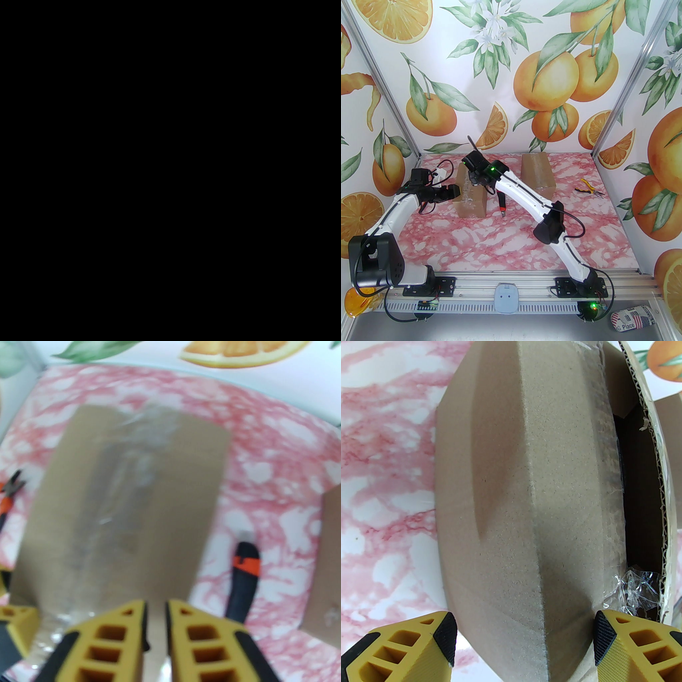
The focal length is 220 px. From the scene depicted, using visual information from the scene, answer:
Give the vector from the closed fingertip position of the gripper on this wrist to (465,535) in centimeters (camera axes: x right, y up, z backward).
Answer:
(-2.7, 3.2, -4.0)

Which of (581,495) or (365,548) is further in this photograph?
(365,548)

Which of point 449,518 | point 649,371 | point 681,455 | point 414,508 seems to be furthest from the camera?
point 649,371

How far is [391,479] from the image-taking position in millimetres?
190

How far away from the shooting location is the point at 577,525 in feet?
0.28

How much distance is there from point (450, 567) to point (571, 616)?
0.12 metres

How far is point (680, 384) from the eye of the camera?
1.474 feet

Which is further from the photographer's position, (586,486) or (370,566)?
(370,566)

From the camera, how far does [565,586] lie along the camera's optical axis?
7.8 cm

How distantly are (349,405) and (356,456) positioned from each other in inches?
2.44

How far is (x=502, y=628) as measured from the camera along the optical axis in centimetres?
9.9

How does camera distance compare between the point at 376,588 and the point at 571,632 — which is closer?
the point at 571,632

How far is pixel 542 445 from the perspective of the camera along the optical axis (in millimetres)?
77

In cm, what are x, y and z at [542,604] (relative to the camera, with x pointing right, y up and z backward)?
(1.0, -3.2, -7.2)

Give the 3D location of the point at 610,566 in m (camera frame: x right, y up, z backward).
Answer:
(0.047, -0.026, -0.097)

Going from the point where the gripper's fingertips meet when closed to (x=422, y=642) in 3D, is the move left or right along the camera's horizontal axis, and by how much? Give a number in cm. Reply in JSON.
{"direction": "left", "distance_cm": 3.1}

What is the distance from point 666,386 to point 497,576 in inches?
29.75

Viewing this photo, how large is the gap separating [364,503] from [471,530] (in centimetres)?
12.8

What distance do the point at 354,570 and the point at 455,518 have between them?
121mm

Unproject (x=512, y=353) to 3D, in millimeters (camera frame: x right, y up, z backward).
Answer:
(0, 68, -78)

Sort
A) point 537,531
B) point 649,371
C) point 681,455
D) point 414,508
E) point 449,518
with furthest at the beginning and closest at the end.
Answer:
point 649,371
point 681,455
point 414,508
point 449,518
point 537,531

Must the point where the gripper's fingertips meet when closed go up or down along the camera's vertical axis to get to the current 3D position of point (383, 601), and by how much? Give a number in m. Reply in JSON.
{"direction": "down", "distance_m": 0.039}

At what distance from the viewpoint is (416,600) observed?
191 mm

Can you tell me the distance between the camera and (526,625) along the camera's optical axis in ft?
0.26

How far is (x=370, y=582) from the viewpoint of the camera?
16.9cm

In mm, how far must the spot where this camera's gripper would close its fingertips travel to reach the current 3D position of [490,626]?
30
